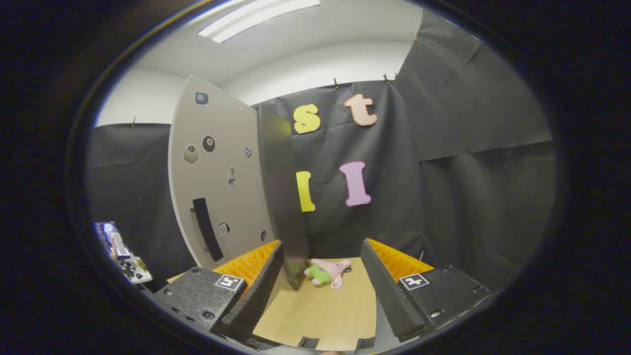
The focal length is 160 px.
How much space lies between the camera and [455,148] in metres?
0.537

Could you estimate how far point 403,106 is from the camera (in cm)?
87.5

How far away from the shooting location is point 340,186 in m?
1.031

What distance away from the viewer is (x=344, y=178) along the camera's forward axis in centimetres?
102.3

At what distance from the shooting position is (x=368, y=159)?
97.4 cm

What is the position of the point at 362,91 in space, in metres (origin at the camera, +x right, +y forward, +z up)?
(0.304, 0.951, 0.761)

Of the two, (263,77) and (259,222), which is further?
(263,77)

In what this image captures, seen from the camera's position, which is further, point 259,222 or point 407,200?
point 407,200

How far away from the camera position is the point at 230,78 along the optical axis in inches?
61.39

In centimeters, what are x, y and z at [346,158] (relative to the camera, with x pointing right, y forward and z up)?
(16.8, 101.8, 18.8)

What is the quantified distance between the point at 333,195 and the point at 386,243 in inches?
21.54

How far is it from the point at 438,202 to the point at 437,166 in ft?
0.778

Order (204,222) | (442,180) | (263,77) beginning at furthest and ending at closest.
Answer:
(263,77) → (442,180) → (204,222)

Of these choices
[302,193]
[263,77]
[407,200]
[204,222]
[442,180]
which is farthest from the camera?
[263,77]

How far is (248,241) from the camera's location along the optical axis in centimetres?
42.0

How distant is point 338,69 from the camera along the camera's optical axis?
102.8 cm

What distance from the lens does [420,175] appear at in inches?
35.38

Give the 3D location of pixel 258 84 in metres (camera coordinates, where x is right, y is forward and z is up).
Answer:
(-0.716, 1.433, 1.335)

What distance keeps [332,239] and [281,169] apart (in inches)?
26.90

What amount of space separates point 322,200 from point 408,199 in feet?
1.881

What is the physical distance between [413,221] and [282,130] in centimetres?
102.2

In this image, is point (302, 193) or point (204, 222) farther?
point (302, 193)

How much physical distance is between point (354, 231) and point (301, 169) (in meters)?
0.607
